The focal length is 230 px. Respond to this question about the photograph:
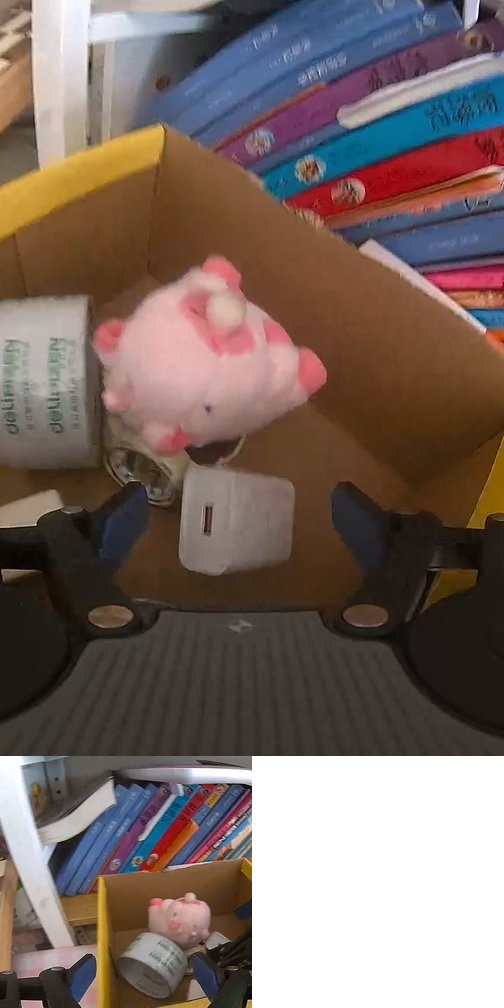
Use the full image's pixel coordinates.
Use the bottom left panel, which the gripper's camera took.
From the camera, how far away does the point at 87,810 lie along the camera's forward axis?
0.31m

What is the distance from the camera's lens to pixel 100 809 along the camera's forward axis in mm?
311

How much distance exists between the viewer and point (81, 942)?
0.39 metres

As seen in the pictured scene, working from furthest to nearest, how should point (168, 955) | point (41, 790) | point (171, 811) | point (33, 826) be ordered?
point (41, 790) > point (171, 811) > point (33, 826) > point (168, 955)

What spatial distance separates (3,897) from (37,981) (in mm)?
281

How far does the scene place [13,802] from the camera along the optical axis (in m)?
0.25

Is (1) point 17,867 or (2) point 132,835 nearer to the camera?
(1) point 17,867

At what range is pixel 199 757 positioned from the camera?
0.46m

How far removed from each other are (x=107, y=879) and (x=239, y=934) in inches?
9.62

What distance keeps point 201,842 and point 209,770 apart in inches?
7.78

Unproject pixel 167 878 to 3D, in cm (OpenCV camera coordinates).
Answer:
(6.3, -0.6, 34.2)

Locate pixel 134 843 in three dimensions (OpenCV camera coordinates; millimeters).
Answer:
(14, -67, 387)

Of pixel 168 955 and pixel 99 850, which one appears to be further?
pixel 99 850

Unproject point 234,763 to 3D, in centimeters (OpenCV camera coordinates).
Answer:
(26.7, -31.4, 47.4)

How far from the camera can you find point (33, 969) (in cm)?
34.4

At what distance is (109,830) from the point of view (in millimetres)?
377

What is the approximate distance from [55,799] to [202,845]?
353 mm

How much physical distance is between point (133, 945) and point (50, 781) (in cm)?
43.0

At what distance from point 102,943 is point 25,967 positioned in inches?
8.35

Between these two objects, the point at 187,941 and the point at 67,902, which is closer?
the point at 187,941

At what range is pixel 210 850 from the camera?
40.3 centimetres

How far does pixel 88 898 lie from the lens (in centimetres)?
42.3

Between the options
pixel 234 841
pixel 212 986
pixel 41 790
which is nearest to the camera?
pixel 212 986
